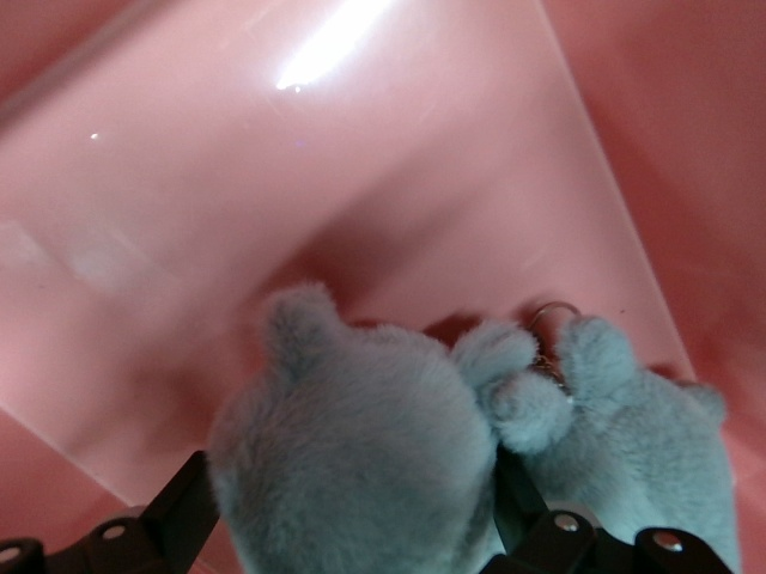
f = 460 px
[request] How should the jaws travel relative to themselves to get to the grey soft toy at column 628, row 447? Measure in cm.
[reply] right by 8.0 cm; up by 1.8 cm; back by 3.1 cm
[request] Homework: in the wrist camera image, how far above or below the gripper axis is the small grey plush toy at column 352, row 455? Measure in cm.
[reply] up by 2.3 cm
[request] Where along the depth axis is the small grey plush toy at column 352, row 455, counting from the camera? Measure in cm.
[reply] approximately 11.6 cm
